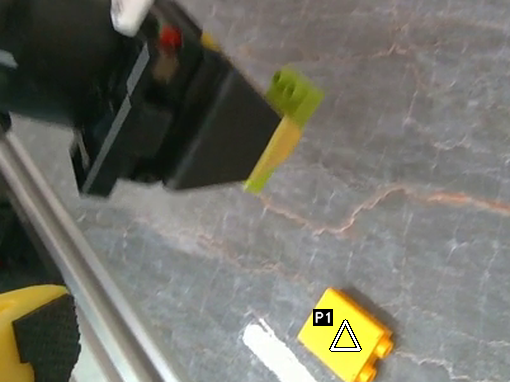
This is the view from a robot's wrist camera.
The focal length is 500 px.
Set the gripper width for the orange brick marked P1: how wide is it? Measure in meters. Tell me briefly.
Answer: That'd be about 0.041 metres.
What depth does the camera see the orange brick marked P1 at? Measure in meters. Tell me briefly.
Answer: It's about 0.253 metres away.
